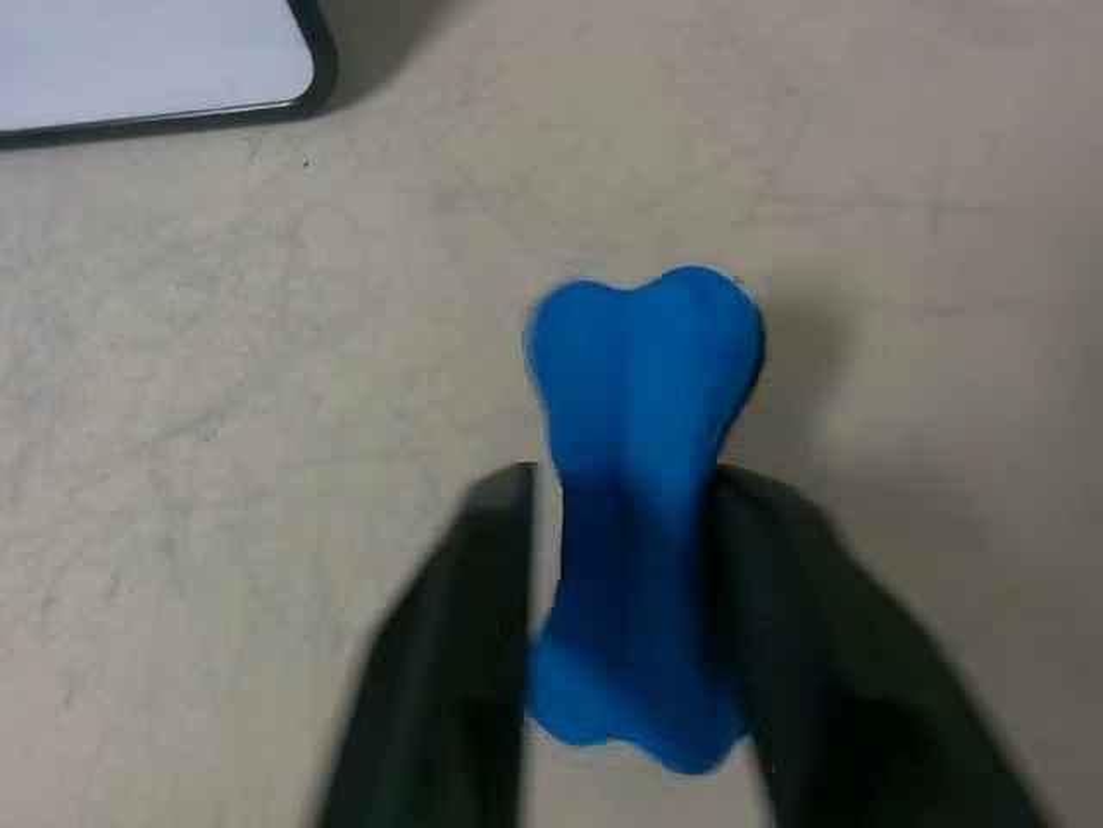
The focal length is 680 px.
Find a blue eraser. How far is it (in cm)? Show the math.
Location: (645, 371)
Endpoints: (627, 743), (647, 284)
Apparent span = √((647 − 627)² + (743 − 284)²) = 459 px
Real span ≈ 6.4 cm
Distance = focal length × real span / apparent span = 680 × 6.4 / 459 = 9.5 cm
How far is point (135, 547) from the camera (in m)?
0.141
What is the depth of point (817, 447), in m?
0.123
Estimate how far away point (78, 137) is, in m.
0.158
